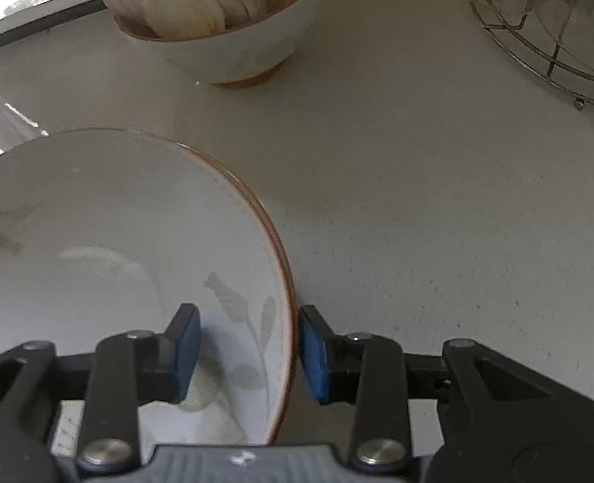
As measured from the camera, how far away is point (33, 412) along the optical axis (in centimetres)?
6.5

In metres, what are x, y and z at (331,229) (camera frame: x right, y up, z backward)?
(0.015, 0.006, -0.210)

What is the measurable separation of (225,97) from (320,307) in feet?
0.45

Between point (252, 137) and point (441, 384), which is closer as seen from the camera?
point (441, 384)

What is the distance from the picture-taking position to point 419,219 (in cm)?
20.6

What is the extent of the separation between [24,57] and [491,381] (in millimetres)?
394

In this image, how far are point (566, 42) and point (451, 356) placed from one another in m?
0.22

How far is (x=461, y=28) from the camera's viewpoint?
25.5 centimetres

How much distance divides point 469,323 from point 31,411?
0.541 ft

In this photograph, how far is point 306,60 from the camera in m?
0.26

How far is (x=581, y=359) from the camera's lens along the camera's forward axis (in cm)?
16.7

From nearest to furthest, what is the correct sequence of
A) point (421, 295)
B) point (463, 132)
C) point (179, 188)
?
point (179, 188) < point (421, 295) < point (463, 132)

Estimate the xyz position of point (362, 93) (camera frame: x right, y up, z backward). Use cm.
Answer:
(3.7, 8.0, -24.2)

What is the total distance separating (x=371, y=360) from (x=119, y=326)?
12.1 centimetres

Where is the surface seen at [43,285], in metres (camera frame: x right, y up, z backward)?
(-0.107, -0.021, -0.176)

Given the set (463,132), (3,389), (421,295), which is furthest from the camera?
(463,132)

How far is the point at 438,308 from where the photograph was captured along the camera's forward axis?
0.613 ft

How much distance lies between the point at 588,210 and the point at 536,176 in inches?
1.27

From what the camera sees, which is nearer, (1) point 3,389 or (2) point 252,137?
(1) point 3,389

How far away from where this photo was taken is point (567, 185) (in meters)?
0.20

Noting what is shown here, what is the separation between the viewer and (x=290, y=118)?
24.2cm

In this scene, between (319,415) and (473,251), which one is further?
(473,251)

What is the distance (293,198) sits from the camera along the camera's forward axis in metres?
0.22
